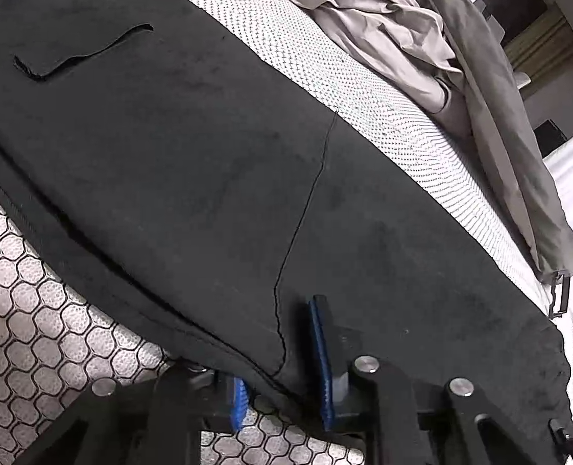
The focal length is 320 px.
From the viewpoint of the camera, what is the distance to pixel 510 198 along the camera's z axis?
53.1cm

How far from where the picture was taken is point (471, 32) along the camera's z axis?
56.0cm

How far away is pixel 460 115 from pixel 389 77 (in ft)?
0.596

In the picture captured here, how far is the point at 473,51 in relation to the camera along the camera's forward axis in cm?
54.5

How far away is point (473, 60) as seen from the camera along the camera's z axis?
0.542m

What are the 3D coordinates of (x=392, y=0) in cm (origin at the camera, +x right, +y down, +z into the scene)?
(23.9, -51.6, 53.9)

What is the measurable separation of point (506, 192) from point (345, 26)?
1.539 feet

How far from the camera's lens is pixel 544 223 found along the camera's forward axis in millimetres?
523

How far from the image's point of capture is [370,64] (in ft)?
1.835

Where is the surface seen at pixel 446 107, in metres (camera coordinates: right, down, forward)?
(0.354, -0.275, 0.598)

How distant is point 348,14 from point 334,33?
0.193ft

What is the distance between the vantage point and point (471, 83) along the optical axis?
543mm

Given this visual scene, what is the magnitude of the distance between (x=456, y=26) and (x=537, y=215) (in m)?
0.476

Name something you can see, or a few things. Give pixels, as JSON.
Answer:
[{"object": "pocket slit", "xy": [84, 55]}]

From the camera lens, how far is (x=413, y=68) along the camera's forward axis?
567 mm
